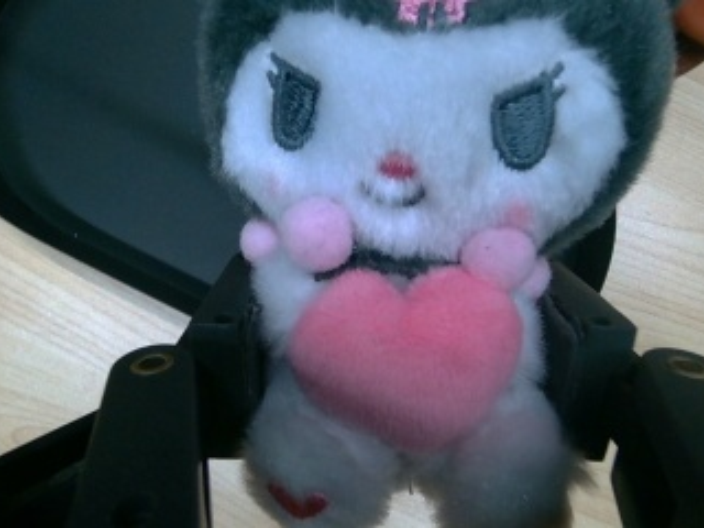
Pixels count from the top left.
Query: depth from camera for pixel (551, 124)
Answer in m.
Result: Approximately 0.065 m.
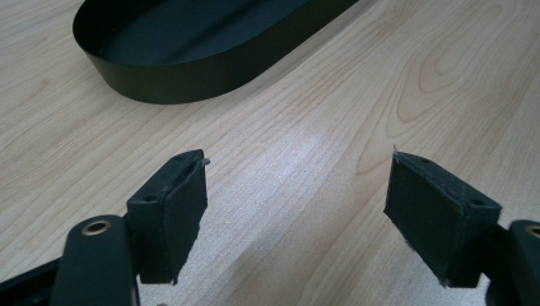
Query: depth from camera for pixel (283, 91)
Answer in m.
Result: Approximately 0.181 m.
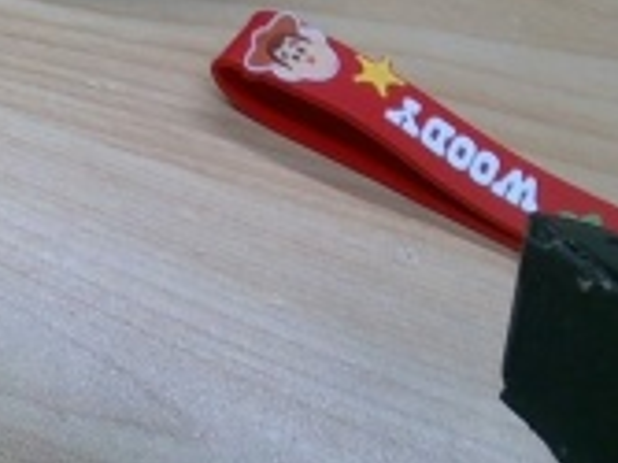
Query: depth from camera for pixel (312, 150)
Answer in m.
Result: Approximately 0.163 m.
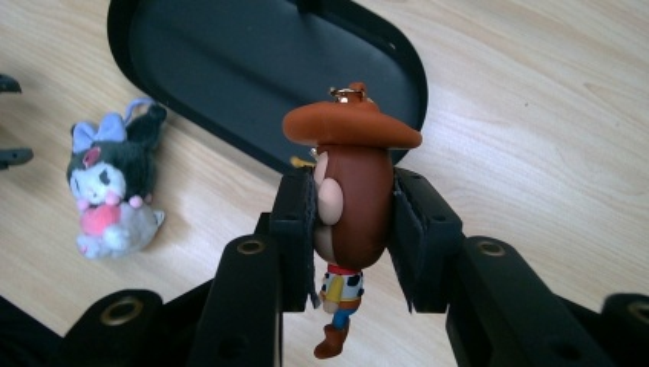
Query: depth from camera for pixel (332, 228)
Answer in m.
Result: Approximately 0.091 m.
